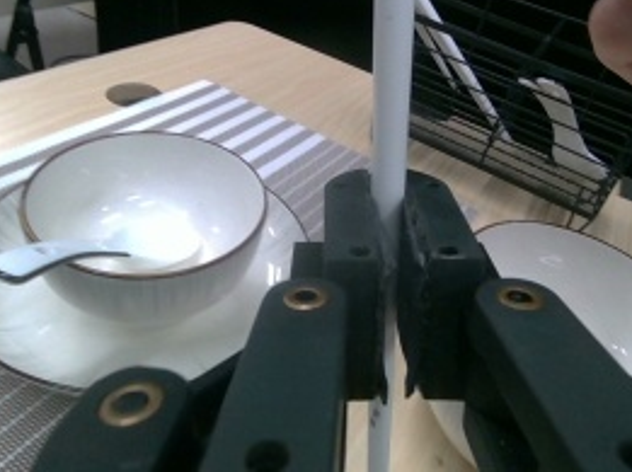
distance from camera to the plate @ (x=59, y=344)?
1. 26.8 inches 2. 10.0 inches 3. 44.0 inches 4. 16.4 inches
2. 10.0 inches
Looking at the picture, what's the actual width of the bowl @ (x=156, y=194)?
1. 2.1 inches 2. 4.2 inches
2. 4.2 inches
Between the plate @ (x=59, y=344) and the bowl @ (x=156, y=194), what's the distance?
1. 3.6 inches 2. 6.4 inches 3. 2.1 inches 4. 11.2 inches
1. 3.6 inches
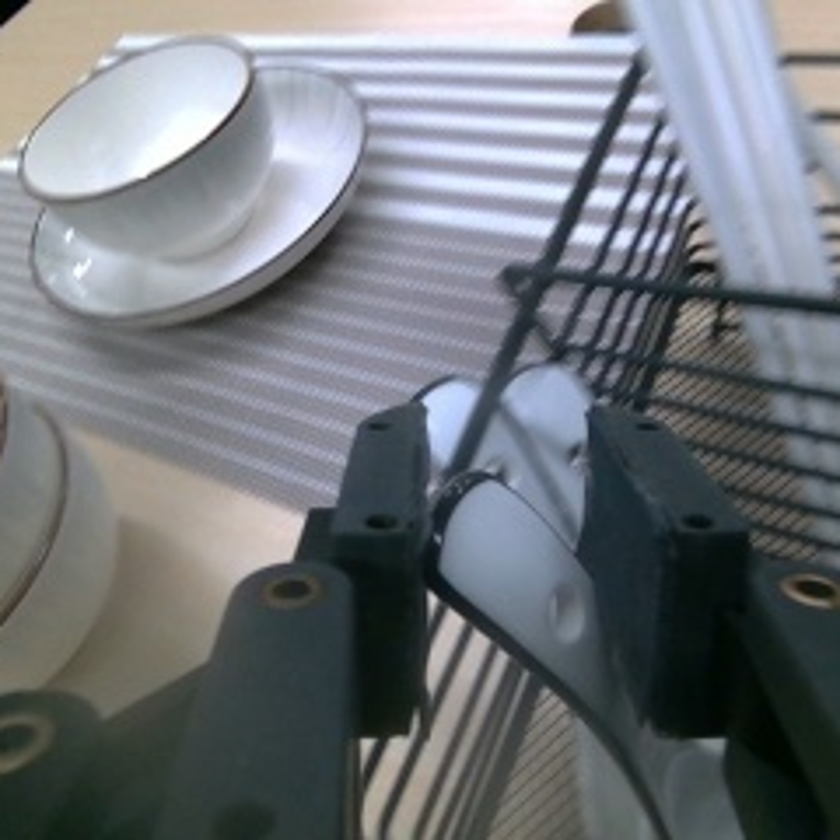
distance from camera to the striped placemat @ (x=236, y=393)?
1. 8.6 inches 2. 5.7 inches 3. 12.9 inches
3. 12.9 inches
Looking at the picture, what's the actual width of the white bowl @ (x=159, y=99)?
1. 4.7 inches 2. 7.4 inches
1. 4.7 inches
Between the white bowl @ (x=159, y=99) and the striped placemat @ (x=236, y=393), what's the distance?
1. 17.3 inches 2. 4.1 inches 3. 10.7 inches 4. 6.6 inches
4. 6.6 inches
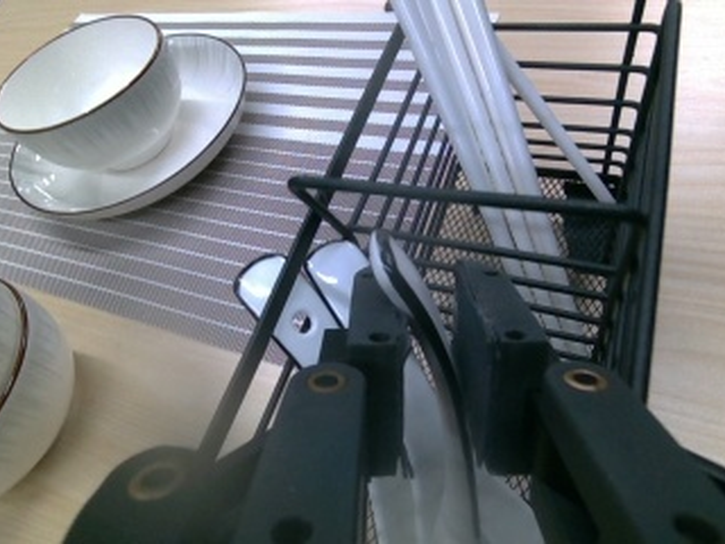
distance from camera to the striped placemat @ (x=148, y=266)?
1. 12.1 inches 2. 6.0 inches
1. 12.1 inches
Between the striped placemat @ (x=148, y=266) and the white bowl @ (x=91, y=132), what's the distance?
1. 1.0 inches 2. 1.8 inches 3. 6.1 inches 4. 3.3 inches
4. 3.3 inches
